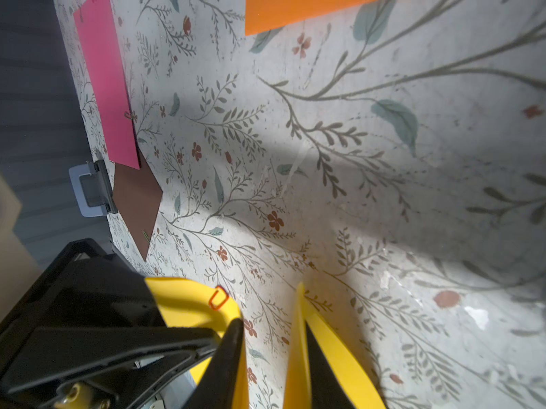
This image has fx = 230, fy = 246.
Kindly provide the distance between the orange paperclip at [218, 298] and the point at [533, 347]. Report lengths in cm. Answer: 13.9
closer one? the point at [263, 190] / the orange paperclip at [218, 298] Answer: orange paperclip at [218, 298]
Range to the point at [533, 347] in cm? Answer: 8.9
If I'm looking through this camera, how far away is the point at [198, 145] in cm? Answer: 20.7
Depth to the point at [461, 41], please. Report lengths in cm. Answer: 8.0
Give me the range from the camera to the point at [424, 317]. Report lengths in cm. Answer: 11.3
Who's farther from the camera here, the point at [486, 103] or the point at [171, 275]? Answer: point at [171, 275]
